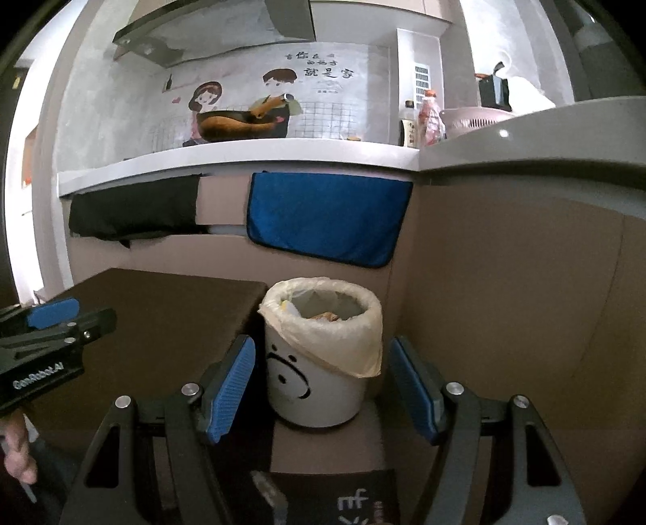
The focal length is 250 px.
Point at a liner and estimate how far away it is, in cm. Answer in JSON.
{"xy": [343, 343], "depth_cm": 38.5}
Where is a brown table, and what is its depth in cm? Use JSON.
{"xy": [170, 315], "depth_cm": 41.3}
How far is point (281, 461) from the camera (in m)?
0.395
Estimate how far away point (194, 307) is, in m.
0.459
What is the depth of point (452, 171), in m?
0.375
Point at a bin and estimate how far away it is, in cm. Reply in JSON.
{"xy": [319, 388], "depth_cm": 41.5}
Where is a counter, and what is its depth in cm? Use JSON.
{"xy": [242, 155], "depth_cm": 50.2}
